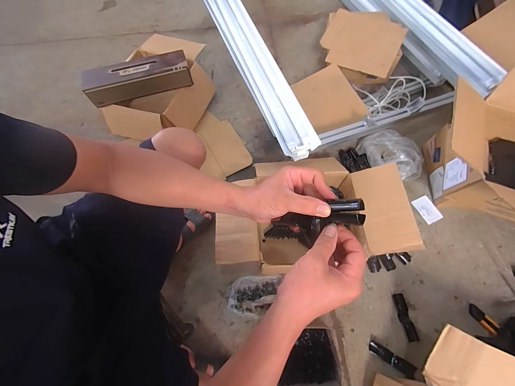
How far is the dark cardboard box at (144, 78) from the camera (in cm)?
87.9
